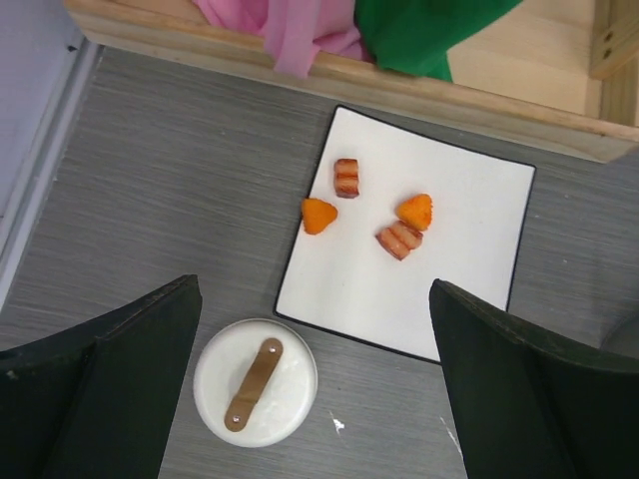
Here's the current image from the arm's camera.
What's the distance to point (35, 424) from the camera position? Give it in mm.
62 mm
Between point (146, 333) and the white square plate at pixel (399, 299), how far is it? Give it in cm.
29.4 cm
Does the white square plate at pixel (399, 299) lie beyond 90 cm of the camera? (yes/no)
no
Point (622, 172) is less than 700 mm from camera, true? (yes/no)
yes
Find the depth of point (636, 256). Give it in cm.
40.7 cm
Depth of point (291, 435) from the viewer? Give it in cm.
35.1 cm
